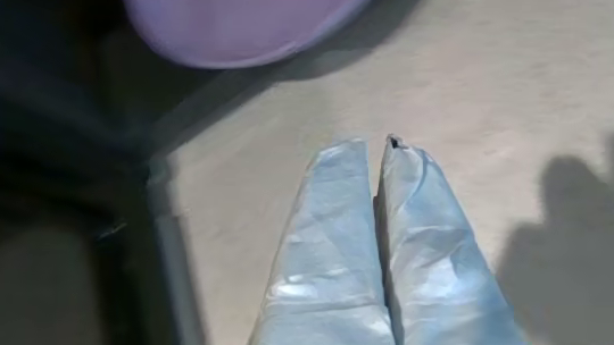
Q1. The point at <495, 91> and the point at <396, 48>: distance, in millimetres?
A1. 73mm

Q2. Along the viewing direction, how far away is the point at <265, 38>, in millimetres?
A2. 431mm

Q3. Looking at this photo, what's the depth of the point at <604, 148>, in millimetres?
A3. 394mm

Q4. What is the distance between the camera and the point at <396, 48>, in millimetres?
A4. 469mm

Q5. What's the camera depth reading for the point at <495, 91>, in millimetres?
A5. 432mm

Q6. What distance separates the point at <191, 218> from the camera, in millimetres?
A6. 514mm

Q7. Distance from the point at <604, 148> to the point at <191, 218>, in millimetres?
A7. 274mm

